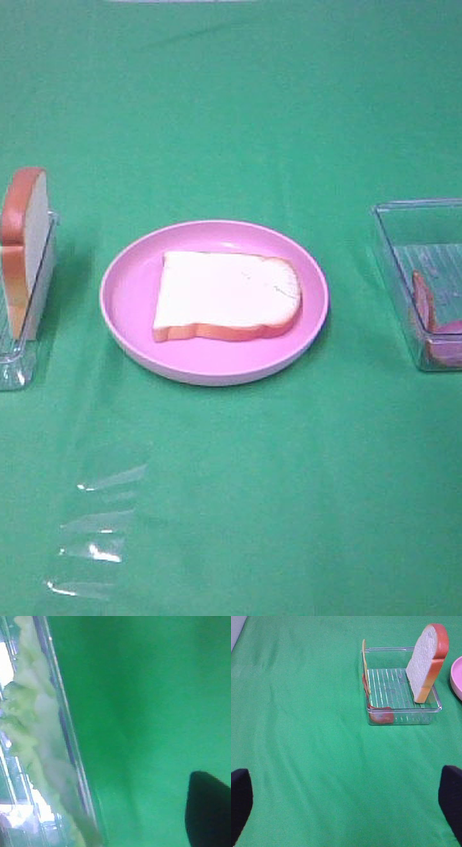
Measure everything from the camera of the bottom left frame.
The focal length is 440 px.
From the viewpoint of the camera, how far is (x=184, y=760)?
23.5cm

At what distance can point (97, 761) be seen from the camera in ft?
0.776

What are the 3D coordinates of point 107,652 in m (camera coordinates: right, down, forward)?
(-0.004, -0.039, 0.216)

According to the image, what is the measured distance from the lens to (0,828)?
243 mm

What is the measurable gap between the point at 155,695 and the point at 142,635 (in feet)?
0.103

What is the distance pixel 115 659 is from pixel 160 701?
32 mm

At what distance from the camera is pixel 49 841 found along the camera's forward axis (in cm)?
25.2

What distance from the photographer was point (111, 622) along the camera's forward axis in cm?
21.1

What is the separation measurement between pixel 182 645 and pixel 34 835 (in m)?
0.133

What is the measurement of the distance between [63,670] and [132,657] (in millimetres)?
35

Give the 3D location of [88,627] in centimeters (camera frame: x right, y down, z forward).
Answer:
(-1.3, -5.0, 21.1)

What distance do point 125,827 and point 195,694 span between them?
0.085 meters

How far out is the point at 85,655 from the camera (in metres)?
0.217

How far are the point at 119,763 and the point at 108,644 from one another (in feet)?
0.211

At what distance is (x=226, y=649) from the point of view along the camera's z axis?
21.4cm

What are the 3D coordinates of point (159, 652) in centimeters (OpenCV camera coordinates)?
(2.1, -3.8, 21.3)

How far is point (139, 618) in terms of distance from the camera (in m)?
0.208

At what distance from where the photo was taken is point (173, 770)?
23.6 centimetres
